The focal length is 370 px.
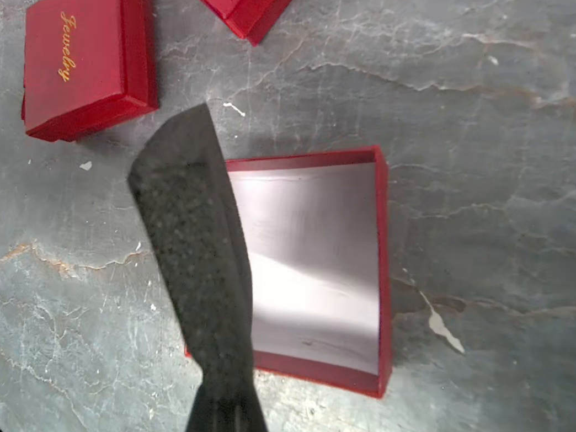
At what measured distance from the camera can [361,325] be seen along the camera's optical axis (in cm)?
16.9

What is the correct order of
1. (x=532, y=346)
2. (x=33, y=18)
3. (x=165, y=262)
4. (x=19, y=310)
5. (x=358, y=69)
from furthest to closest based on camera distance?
(x=19, y=310)
(x=33, y=18)
(x=358, y=69)
(x=532, y=346)
(x=165, y=262)

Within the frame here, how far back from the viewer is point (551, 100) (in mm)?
153

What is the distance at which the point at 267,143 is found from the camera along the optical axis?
0.621ft

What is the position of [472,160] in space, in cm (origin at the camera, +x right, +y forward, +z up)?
(7.1, 16.0, 2.1)

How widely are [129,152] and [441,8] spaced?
179 millimetres

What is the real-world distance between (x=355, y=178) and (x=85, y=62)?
159 mm

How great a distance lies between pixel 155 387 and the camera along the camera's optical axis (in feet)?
0.663

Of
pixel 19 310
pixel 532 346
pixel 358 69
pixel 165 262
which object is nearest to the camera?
pixel 165 262

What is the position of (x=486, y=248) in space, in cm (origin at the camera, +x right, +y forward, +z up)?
(7.3, 15.7, -1.1)

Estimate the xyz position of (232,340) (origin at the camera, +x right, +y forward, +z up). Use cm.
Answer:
(-1.2, 7.6, -2.3)

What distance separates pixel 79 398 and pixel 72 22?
216 mm

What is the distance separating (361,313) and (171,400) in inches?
4.40

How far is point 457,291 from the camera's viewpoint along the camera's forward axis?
0.523ft

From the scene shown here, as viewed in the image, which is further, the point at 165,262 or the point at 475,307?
the point at 475,307

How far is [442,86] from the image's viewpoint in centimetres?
16.5

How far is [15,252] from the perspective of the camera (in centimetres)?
25.2

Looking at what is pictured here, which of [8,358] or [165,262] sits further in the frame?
[8,358]

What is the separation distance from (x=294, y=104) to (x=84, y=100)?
11.7 cm

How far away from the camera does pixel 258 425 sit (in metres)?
0.079

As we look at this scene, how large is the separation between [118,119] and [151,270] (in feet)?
0.296

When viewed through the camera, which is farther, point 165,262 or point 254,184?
point 254,184

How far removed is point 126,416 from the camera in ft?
0.682
